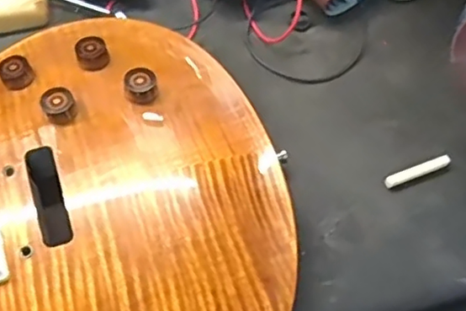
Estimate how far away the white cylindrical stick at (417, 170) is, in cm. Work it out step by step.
Edge pixels: (384, 186), (451, 160)
Actual span ~ 5.6 cm
Apparent span = sqrt((451 - 384)**2 + (186 - 160)**2) = 72 px
Focal length ~ 580 px
Distance from the camera = focal length * actual span / apparent span = 580 * 5.6 / 72 = 45.1 cm
